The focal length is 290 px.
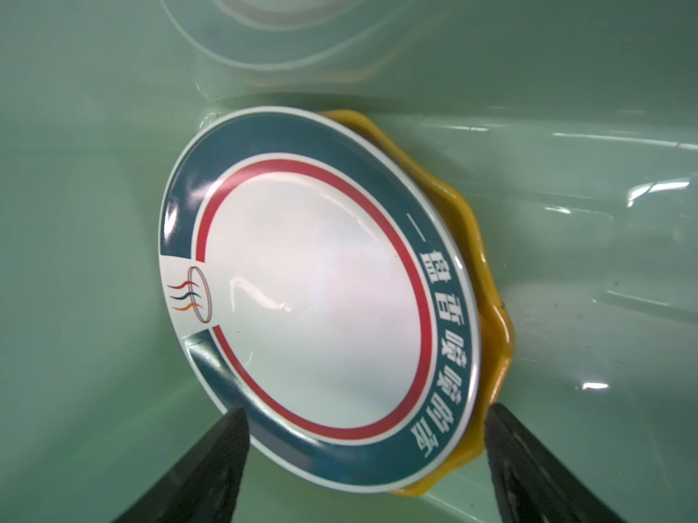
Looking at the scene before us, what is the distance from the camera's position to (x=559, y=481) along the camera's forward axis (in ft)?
0.22

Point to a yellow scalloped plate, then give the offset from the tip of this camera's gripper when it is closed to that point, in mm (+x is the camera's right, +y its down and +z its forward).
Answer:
[488, 325], offset (47, -27, 9)

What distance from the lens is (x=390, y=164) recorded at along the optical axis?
0.321 ft

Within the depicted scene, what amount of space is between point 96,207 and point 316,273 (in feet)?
0.39

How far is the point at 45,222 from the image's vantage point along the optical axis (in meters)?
0.14

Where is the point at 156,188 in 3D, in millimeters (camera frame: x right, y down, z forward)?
(-111, -40, 172)

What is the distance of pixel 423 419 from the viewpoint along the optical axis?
0.398 feet

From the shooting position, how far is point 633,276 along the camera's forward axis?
4.12 inches

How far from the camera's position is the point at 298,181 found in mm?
120

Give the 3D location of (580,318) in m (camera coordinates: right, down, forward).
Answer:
(0.094, 0.022, 0.116)

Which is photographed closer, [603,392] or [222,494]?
[222,494]

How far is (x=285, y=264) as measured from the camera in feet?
0.46

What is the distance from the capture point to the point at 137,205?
0.17m

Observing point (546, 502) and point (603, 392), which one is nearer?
point (546, 502)

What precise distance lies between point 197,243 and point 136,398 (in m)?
0.11

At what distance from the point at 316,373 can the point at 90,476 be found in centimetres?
14.1

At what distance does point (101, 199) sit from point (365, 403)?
16.3 cm

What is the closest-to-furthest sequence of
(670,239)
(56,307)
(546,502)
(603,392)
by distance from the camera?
(546,502)
(670,239)
(603,392)
(56,307)
